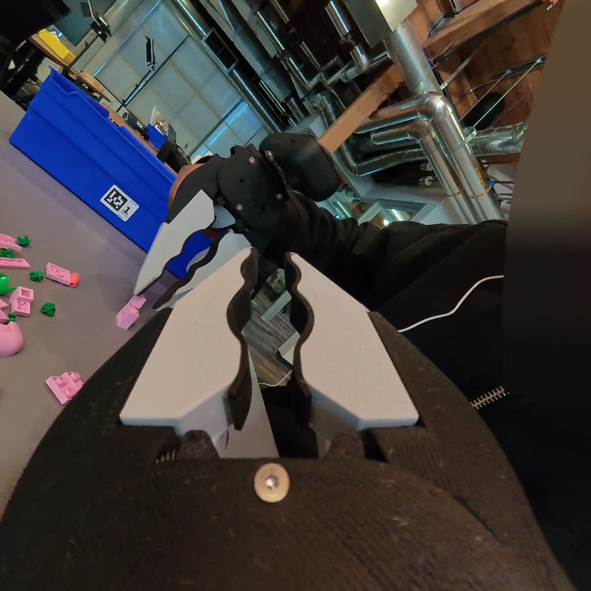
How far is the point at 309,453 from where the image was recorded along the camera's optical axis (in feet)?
0.905

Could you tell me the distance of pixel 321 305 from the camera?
0.324 ft

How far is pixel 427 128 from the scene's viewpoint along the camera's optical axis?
8.326 feet

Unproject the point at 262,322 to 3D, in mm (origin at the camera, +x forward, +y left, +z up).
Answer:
(4113, 490, -367)

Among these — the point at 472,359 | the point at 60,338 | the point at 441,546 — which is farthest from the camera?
the point at 472,359

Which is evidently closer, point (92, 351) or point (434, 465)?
point (434, 465)

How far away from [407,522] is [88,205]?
0.464m

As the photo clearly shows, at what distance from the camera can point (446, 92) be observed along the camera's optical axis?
9.280 ft

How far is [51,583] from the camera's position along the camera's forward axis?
0.130 ft

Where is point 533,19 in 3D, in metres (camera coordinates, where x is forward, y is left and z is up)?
(2.202, -1.738, 2.043)

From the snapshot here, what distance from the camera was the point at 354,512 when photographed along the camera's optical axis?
49mm

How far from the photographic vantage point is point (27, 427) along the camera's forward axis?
126mm

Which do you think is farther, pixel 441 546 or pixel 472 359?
pixel 472 359

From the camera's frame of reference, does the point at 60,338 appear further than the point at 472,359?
No

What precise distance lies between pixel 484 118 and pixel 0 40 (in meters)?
3.633

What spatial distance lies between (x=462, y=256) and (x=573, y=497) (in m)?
0.231

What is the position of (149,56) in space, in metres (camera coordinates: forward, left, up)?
(3.774, 2.034, 3.304)

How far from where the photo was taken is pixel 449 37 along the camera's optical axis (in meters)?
2.364

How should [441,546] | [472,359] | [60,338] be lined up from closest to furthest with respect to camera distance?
[441,546] < [60,338] < [472,359]

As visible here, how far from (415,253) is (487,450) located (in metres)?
0.379

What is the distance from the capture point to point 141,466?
5.6 centimetres

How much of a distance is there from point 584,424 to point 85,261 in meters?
0.409

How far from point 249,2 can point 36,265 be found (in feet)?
16.498
